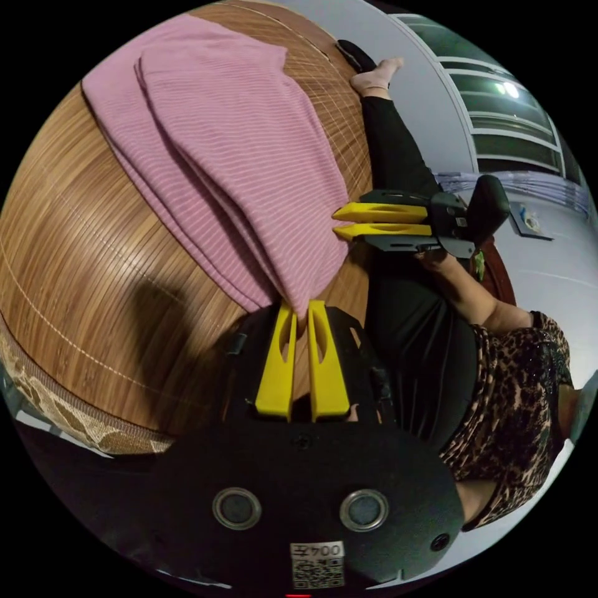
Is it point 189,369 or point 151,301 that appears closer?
point 151,301

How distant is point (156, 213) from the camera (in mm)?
90

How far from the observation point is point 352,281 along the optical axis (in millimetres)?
290

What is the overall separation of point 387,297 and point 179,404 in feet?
1.23

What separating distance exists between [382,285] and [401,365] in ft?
0.55

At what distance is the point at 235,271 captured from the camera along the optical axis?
0.440ft

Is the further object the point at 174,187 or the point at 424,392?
the point at 424,392

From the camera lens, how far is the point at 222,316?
0.453 ft

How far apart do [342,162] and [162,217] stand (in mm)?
302

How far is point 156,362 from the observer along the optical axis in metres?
0.10

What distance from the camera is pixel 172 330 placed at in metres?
0.11

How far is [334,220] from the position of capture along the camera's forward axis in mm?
207

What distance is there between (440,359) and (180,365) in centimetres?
37.6

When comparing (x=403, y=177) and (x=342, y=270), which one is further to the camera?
(x=403, y=177)

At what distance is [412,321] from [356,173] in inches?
12.46

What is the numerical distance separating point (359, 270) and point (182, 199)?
285mm

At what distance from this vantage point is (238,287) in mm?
137

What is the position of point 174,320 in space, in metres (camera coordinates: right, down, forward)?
(-0.093, 0.012, 0.110)

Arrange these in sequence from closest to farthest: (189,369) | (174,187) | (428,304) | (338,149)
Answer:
(174,187) → (189,369) → (338,149) → (428,304)

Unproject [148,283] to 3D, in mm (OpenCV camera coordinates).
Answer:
(-105, -15, 94)

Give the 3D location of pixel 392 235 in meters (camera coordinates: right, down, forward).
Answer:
(0.105, -0.078, 0.175)

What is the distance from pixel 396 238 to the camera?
6.84 inches

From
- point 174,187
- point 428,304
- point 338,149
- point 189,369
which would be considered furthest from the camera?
point 428,304
